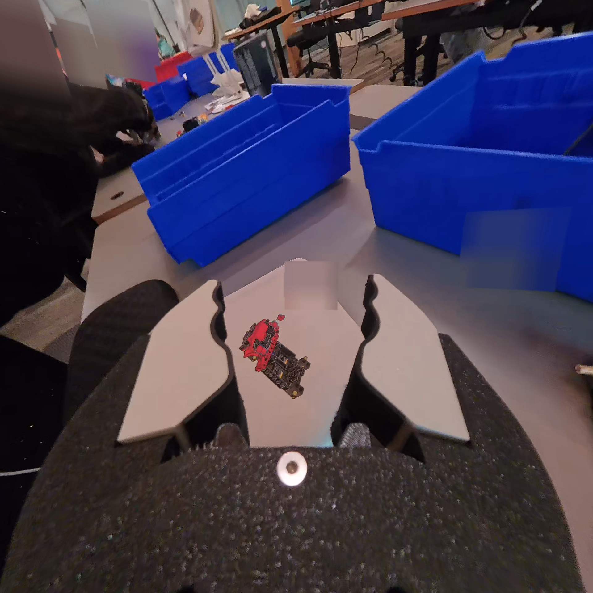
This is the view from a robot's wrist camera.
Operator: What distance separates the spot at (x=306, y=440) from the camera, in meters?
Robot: Approx. 0.18 m
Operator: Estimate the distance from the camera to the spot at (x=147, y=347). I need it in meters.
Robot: Approx. 0.08 m
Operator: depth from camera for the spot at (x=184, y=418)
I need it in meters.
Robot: Approx. 0.06 m
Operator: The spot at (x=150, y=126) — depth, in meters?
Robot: Approx. 0.81 m
